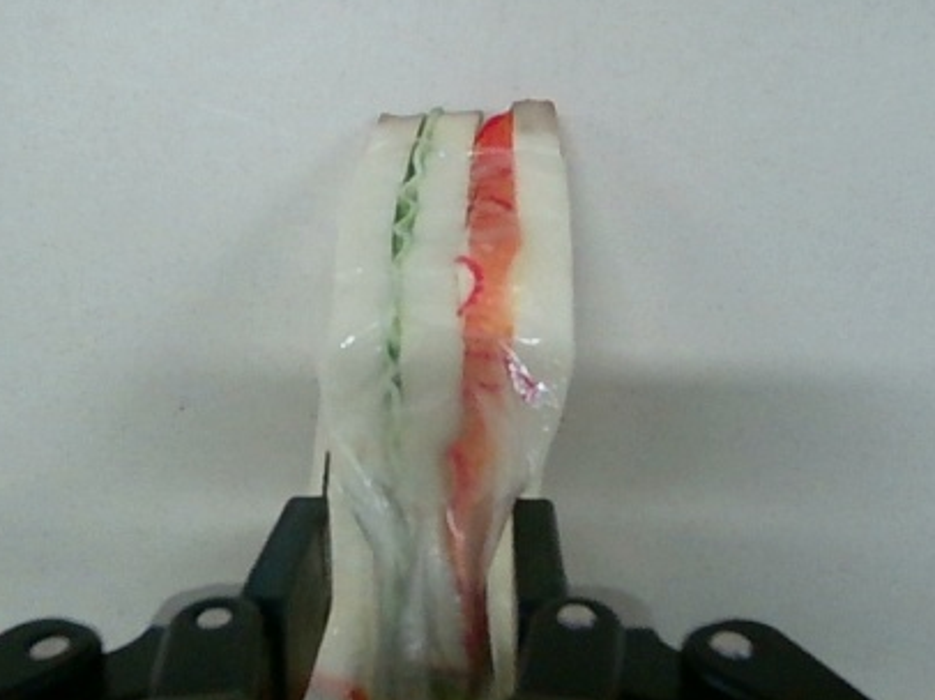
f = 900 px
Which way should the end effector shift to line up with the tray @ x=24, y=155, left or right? Left
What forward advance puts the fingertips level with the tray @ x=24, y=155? 2.8 inches
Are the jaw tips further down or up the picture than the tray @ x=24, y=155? Down
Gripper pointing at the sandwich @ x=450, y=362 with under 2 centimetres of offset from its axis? No
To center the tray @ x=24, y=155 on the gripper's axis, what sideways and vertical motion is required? 4.1 inches to the left / 2.7 inches up
